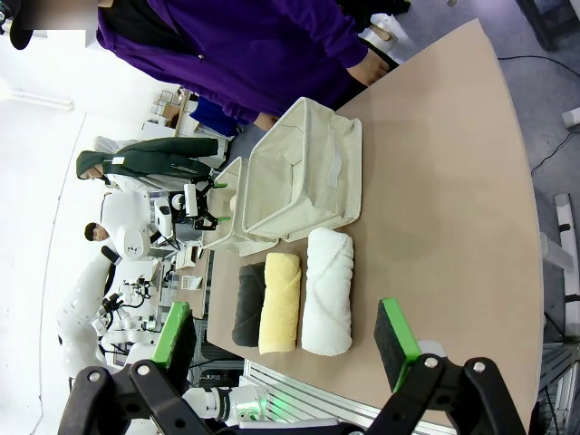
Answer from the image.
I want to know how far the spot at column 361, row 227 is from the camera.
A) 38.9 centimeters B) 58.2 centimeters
B)
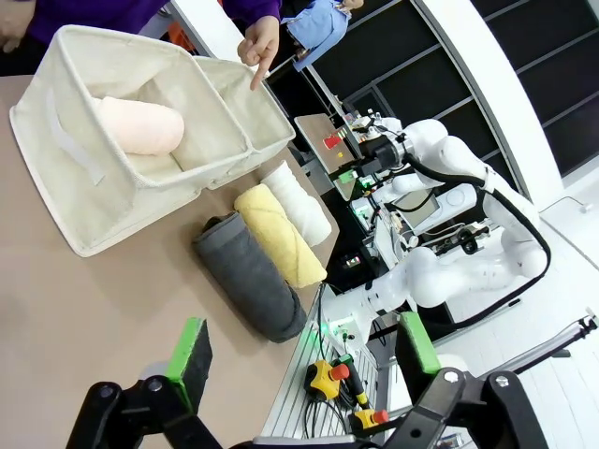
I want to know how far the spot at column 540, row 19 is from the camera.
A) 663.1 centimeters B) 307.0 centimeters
B)
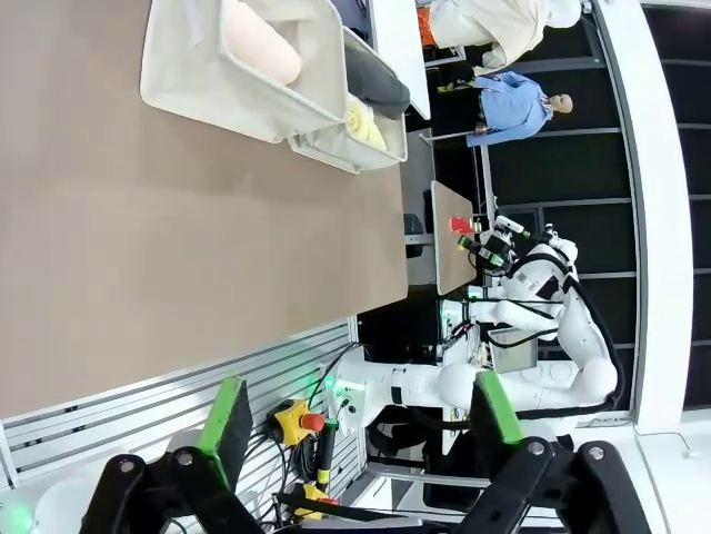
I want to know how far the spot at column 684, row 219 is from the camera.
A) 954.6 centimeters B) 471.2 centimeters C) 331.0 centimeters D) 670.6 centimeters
C)
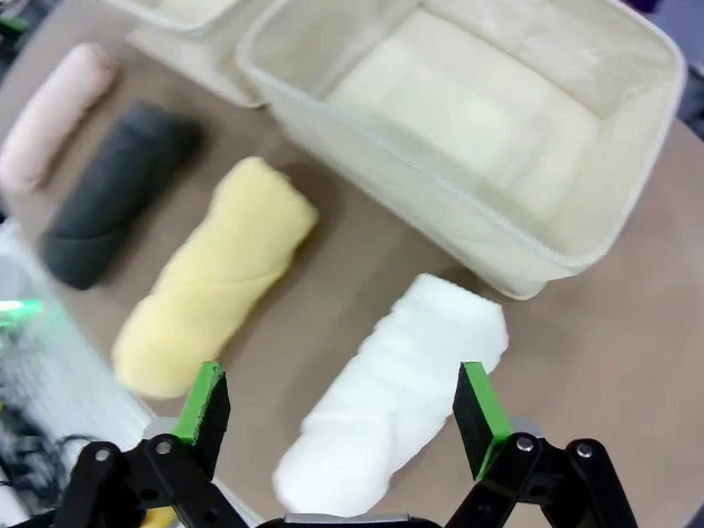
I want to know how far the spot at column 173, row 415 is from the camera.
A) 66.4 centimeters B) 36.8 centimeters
B)
